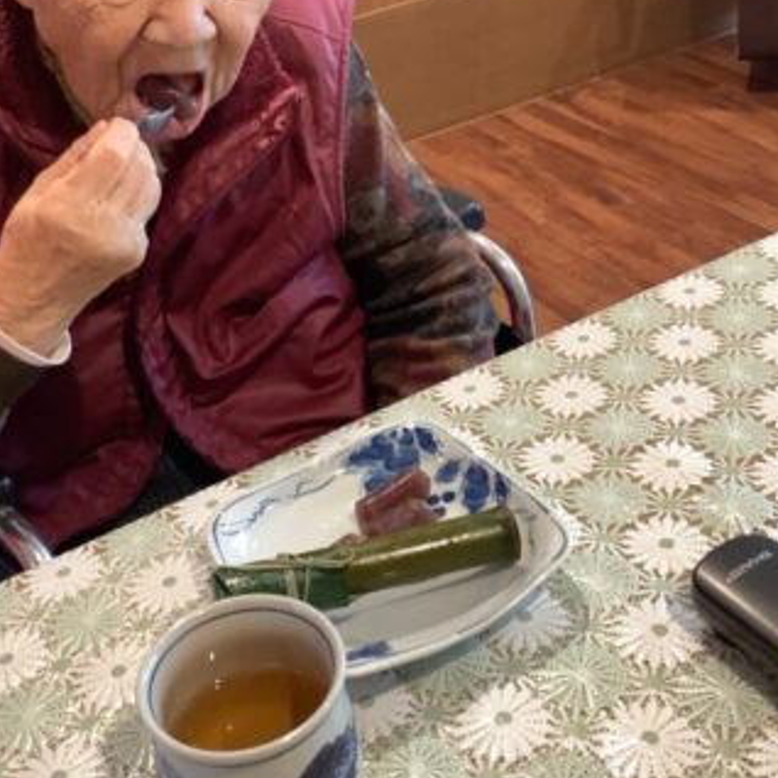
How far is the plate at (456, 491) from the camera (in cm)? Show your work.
Endpoints: (301, 465), (495, 629)
True span ≈ 11.8 cm
Apparent span = √((495 - 301)² + (629 - 465)²) = 254 px
Focal length ≈ 1310 px
Distance = focal length · true span / apparent span = 1310 · 11.8 / 254 = 60.9 cm
